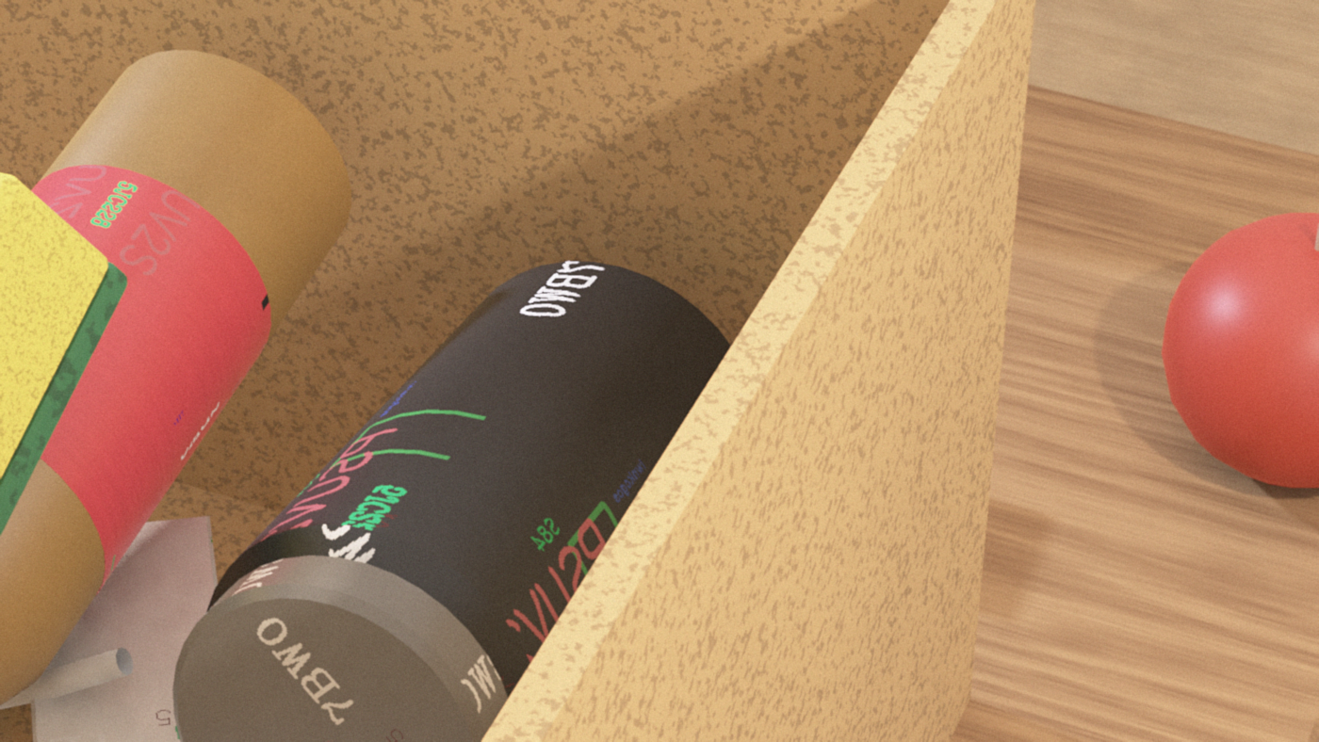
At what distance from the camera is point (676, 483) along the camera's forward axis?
2.081 ft

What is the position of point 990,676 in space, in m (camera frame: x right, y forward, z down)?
(0.080, 0.914, 0.074)

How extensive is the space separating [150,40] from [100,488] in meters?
0.156

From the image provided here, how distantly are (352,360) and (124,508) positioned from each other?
156 mm

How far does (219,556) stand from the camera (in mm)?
939

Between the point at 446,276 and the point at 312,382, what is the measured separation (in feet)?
0.190

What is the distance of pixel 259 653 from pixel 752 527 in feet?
0.334

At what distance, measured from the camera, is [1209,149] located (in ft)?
3.550

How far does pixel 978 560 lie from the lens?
87.4 cm

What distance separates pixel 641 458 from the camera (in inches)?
30.21

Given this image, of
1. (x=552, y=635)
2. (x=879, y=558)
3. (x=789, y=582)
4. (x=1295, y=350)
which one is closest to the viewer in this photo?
(x=552, y=635)

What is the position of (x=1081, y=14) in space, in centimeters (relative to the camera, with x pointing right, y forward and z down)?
(30.2, 270.1, -25.6)

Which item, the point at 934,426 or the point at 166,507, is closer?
the point at 934,426

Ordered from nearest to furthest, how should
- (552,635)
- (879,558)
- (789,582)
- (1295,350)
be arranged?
(552,635), (789,582), (879,558), (1295,350)

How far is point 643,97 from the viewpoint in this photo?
2.705 feet

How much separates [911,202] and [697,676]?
0.368 feet

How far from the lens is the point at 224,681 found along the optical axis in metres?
0.717

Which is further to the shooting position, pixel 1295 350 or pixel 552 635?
pixel 1295 350

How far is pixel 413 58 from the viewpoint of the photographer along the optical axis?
2.768ft

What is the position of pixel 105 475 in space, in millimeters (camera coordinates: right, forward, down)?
(-111, 753, 21)

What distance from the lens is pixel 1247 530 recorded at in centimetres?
95.6

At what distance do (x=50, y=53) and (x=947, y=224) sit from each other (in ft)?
0.800
